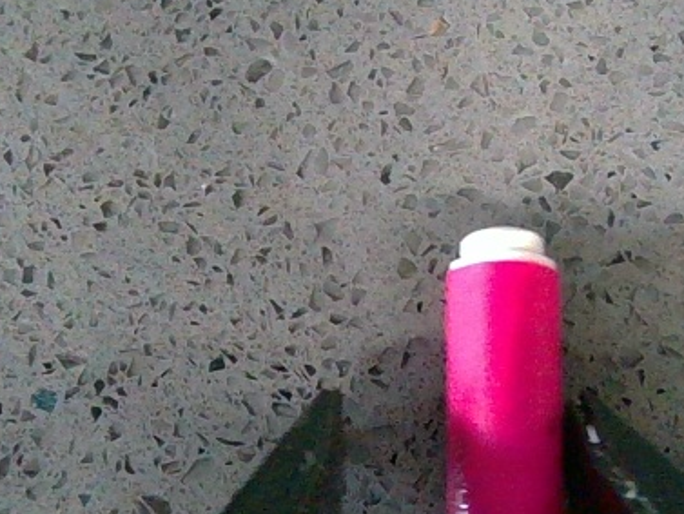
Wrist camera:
Q1. Nearer to camera: point (338, 200), or the pink pen at pixel (505, 458)?
A1. The pink pen at pixel (505, 458)

Q2. camera to point (225, 453) distance pls
A2. 10.5 cm

Q3. Tell me the distance between the camera and point (66, 498).
A3. 10.7 cm

